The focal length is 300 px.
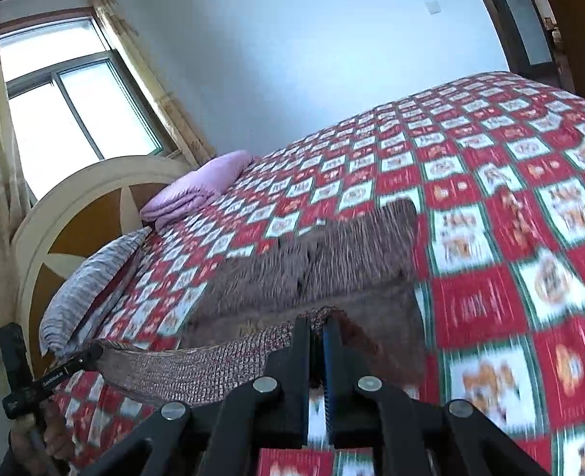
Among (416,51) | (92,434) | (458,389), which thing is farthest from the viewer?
(416,51)

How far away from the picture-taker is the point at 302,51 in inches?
76.17

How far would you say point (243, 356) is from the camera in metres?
0.162

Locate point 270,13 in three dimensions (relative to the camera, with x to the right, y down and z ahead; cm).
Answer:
(-19.8, -172.5, 180.1)

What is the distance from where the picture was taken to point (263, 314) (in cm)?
44.3

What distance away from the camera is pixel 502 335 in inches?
8.35

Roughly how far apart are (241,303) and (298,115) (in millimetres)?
2046

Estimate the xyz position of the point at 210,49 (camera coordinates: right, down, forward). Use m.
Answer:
(-0.696, -1.553, 2.033)

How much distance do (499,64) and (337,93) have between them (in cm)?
135.1

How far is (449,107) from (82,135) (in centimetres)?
189.1

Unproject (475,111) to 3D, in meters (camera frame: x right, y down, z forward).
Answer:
(0.511, -0.365, 0.668)

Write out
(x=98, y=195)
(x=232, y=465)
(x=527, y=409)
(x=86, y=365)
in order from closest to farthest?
1. (x=232, y=465)
2. (x=527, y=409)
3. (x=86, y=365)
4. (x=98, y=195)

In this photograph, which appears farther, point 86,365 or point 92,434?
point 92,434

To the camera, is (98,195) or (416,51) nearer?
(98,195)

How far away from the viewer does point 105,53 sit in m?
1.530

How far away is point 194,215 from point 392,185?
0.991 metres

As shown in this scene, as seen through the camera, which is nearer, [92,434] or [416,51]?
[92,434]

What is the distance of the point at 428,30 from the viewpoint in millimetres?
1617

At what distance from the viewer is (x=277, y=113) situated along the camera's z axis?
224.2 cm

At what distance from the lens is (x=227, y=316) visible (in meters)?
0.485

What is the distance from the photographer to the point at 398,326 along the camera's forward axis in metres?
0.287

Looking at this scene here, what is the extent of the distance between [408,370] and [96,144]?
1922 millimetres

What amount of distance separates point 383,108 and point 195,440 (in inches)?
55.60
